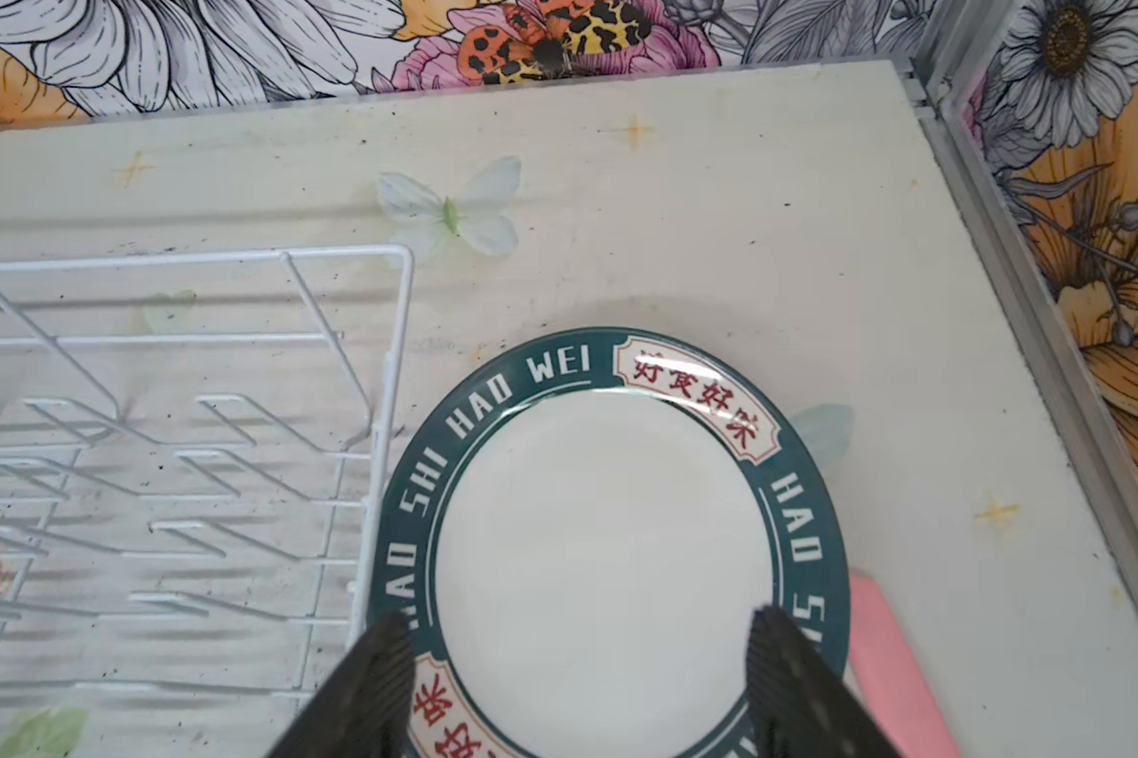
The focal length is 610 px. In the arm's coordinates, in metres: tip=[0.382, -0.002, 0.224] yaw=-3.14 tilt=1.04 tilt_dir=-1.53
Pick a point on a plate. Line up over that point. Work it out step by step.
Plate: pixel (606, 500)
Spot straight below the gripper: (605, 685)
Gap right in the image: about 0.002 m
Gap up in the image: about 0.071 m
Image right, in the arm's axes = (cos(yaw), sin(yaw)) = (cos(-3.14), sin(-3.14)) = (-1.000, -0.002)
Image up, in the arm's axes = (-sin(yaw), cos(yaw)) = (0.002, -1.000)
Move = gap right * image right + gap up * image up = 0.002 * (-1.000, -0.002) + 0.071 * (0.002, -1.000) = (-0.002, -0.071) m
New position = tip + move = (0.382, -0.002) + (-0.002, -0.071) = (0.380, -0.073) m
Length of the move = sqrt((-0.002)^2 + (-0.071)^2) = 0.071 m
Already lined up (within 0.02 m)? 0.071 >= 0.02, so no
